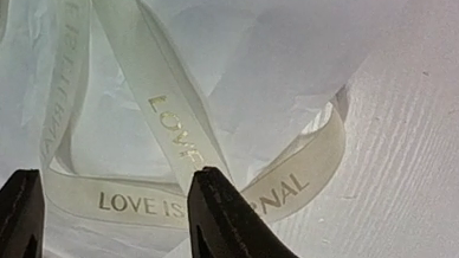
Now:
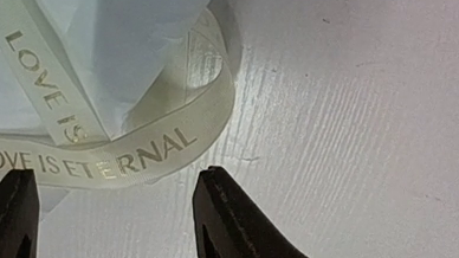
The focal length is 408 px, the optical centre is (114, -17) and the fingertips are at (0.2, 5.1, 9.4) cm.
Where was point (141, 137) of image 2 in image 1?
[263, 186]
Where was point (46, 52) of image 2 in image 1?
[188, 114]
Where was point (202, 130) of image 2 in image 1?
[314, 175]
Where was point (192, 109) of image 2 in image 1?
[304, 155]
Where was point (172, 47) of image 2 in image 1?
[309, 116]
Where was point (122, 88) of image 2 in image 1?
[258, 148]
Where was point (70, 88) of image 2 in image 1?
[207, 146]
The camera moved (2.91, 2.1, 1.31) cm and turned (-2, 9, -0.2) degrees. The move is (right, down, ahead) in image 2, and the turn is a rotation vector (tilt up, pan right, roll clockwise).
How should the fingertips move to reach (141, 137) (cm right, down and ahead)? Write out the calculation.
Same point in image 1: (263, 186)
Lens distortion: too large to triangulate
Estimated depth ~ 14.7 cm
Right of the camera ~ 1.0 cm
Down from the camera ~ 5.9 cm
From the fingertips = (right, down, depth) - fingertips = (1.0, 5.9, 14.7) - (0.2, 5.1, 9.4) = (0.8, 0.8, 5.3) cm
Is that point where the fingertips would close? no
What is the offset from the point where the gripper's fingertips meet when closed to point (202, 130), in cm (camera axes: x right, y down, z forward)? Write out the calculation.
Same point in image 1: (314, 175)
Lens distortion: too large to triangulate
Estimated depth ~ 15.6 cm
Right of the camera ~ 3.6 cm
Down from the camera ~ 6.0 cm
From the fingertips = (right, down, depth) - fingertips = (3.6, 6.0, 15.6) - (0.2, 5.1, 9.4) = (3.4, 0.9, 6.2) cm
Is that point where the fingertips would close? no
